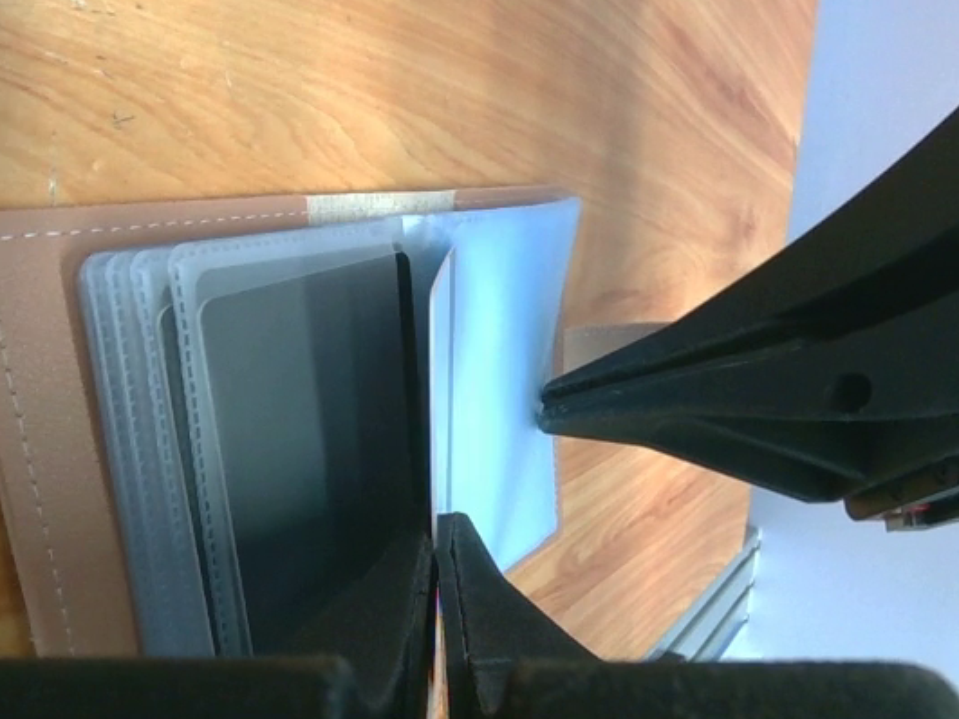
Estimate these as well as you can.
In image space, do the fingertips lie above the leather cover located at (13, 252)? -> No.
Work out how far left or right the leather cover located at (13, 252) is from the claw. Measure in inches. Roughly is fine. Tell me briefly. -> Looks like 2 in to the left.
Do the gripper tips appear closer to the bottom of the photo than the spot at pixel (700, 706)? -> No.
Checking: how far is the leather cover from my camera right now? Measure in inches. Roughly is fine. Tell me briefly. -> The leather cover sits about 4 in away.
